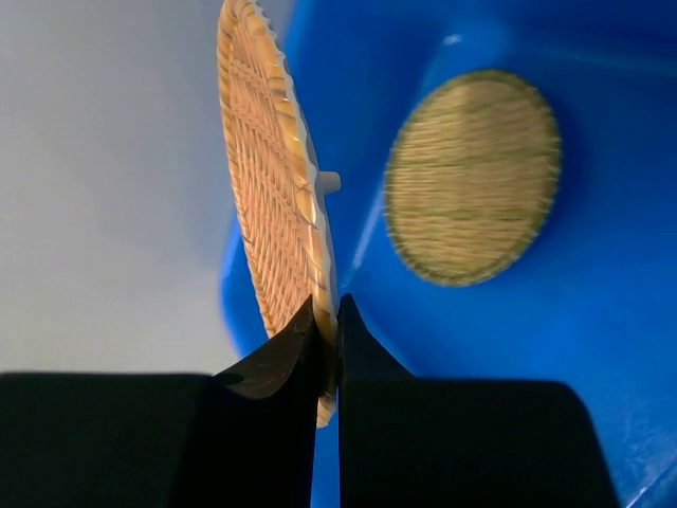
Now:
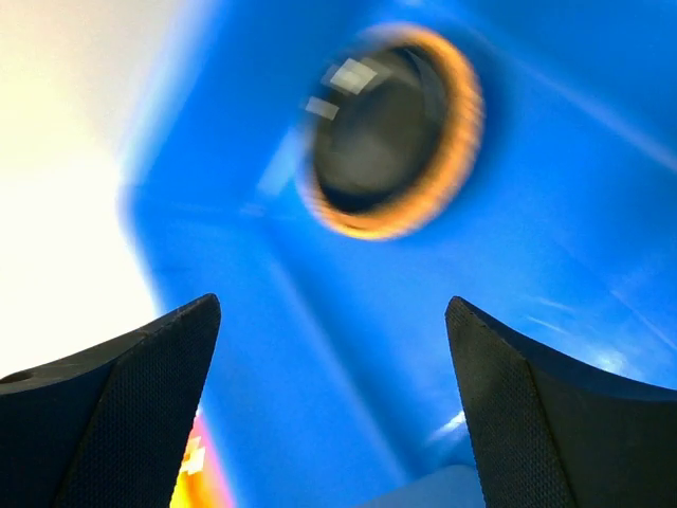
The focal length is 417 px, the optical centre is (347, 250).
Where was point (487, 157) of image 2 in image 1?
[576, 163]
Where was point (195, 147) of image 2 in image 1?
hidden
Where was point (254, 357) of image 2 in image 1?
hidden
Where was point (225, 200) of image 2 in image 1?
hidden
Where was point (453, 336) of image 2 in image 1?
on the gripper
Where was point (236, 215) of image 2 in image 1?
hidden
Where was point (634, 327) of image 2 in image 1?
out of view
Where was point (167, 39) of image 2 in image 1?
hidden
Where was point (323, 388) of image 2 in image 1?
hidden
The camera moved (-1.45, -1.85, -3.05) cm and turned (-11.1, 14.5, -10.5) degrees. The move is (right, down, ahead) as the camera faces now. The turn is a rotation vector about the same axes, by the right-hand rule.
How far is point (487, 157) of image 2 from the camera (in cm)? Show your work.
Match in image 1: (576, 163)
Lens distortion: small
Corrected for the turn = (576, 163) rotated by (11.1, -14.5, 10.5) degrees = (479, 121)
Shift in y = 121 - 157 = -36 px
Pixels from centre = 121 - 250 = -129 px
Depth = (focal length · move down - pixels from centre · move ahead) / shift = (417 · (-1.85) - (-129) · (-3.05)) / (-36) = (-771.45 - 393.45) / (-36) = -1164.9 / (-36) = 32.4 cm
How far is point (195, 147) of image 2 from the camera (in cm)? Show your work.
Match in image 1: hidden, so can't triangulate
Estimated depth ≈ 40.6 cm
